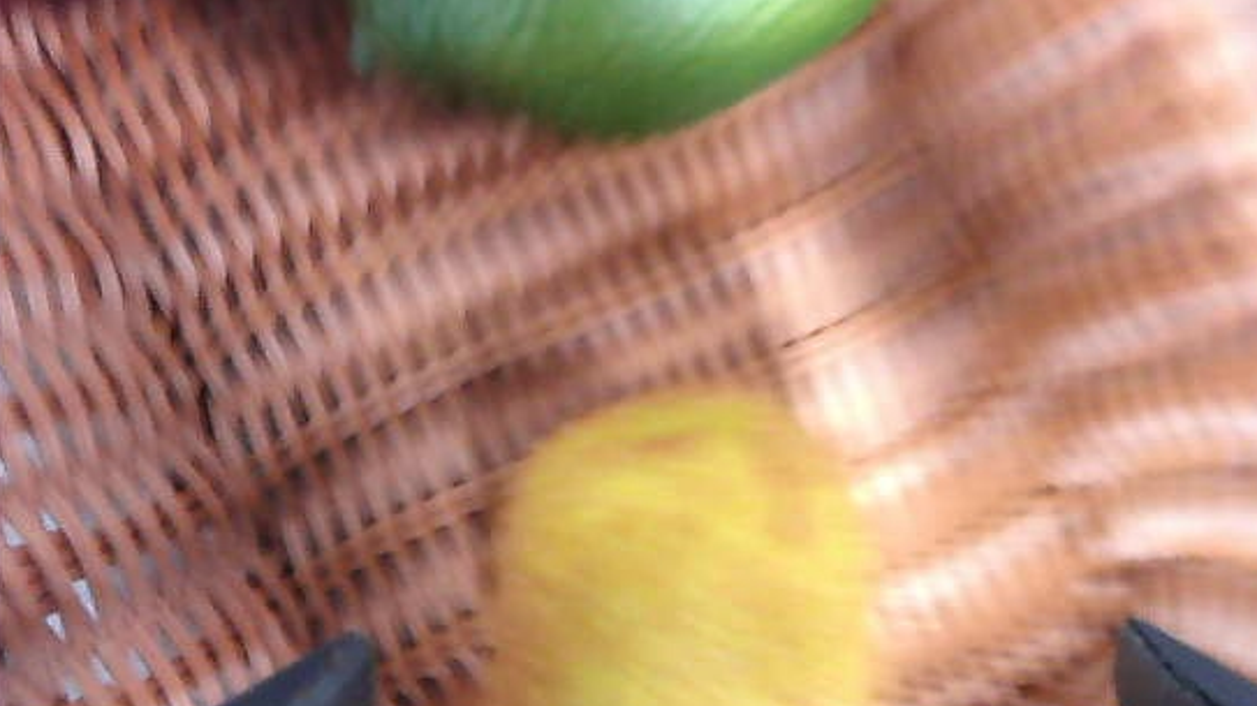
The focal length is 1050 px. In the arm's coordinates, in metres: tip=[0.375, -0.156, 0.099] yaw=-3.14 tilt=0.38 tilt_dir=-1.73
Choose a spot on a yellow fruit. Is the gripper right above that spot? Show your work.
Yellow fruit: at (679, 633)
Going straight down, the gripper lands at: (750, 634)
Offset right in the image: about -0.009 m
Offset up in the image: about 0.000 m
Image right, in the arm's axes = (cos(yaw), sin(yaw)) = (cos(-3.14), sin(-3.14)) = (-1.000, -0.002)
Image up, in the arm's axes = (-sin(yaw), cos(yaw)) = (0.002, -1.000)
Move = offset right * image right + offset up * image up = -0.009 * (-1.000, -0.002) + 0.000 * (0.002, -1.000) = (0.009, 0.000) m
Goal = tip + move = (0.375, -0.156) + (0.009, 0.000) = (0.384, -0.156) m
Distance to move = sqrt(0.009^2 + 0.000^2) = 0.009 m
Lined up (within 0.02 m)? 0.009 < 0.02, so yes
